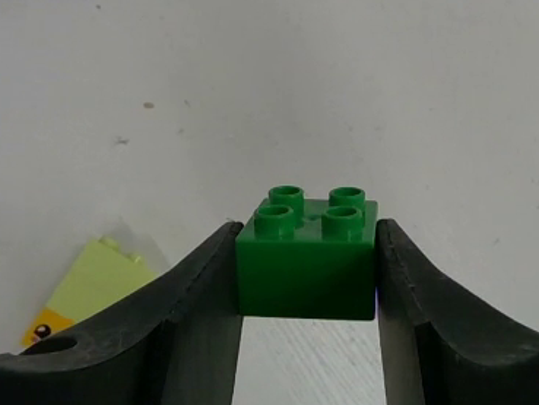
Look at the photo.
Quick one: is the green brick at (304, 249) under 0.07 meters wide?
yes
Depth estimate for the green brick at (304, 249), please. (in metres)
0.127
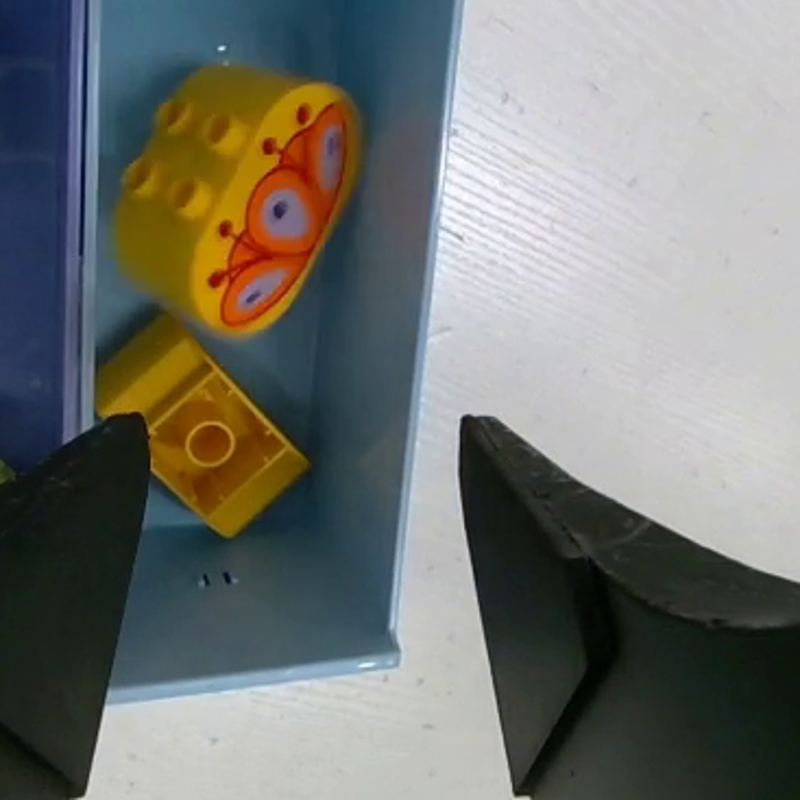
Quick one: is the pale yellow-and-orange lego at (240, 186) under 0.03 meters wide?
no
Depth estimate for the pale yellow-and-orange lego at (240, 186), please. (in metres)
0.185
